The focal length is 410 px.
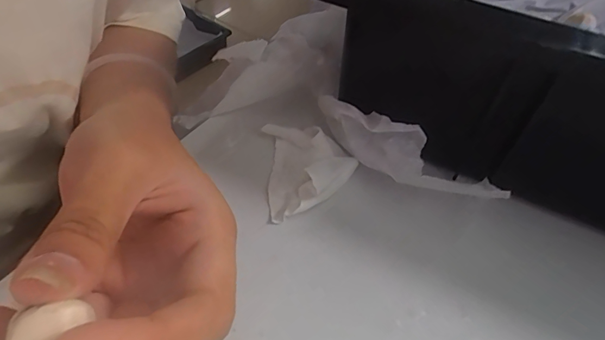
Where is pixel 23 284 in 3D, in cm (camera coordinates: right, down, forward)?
(-6.4, 2.6, 9.5)

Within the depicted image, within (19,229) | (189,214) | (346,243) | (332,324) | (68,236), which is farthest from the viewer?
(19,229)

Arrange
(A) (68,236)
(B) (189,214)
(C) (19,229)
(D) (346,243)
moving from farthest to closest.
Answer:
(C) (19,229)
(D) (346,243)
(B) (189,214)
(A) (68,236)

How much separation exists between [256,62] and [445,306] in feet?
0.583

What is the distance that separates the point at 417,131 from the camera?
0.576ft

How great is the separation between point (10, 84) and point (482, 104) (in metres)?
0.221

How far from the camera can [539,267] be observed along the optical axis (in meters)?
0.221

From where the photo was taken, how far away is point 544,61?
5.06 inches

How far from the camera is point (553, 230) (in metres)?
0.203

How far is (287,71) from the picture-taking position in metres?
0.257

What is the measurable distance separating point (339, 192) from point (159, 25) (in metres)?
0.225

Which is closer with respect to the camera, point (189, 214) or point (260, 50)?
point (189, 214)

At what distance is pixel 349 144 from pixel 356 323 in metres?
0.085

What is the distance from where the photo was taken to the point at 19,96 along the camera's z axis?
201mm

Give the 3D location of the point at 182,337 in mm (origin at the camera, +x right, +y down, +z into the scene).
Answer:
(-30, 41, 102)

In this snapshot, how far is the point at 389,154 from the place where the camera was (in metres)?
0.183

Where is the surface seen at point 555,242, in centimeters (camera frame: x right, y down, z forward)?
(12.7, 3.6, 20.7)

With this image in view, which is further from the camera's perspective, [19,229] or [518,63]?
[19,229]

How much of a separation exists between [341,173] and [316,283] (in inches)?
2.23

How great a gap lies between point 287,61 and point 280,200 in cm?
10.2

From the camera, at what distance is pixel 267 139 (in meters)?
0.227

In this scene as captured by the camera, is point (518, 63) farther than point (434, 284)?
No

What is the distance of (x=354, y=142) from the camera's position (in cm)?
20.3
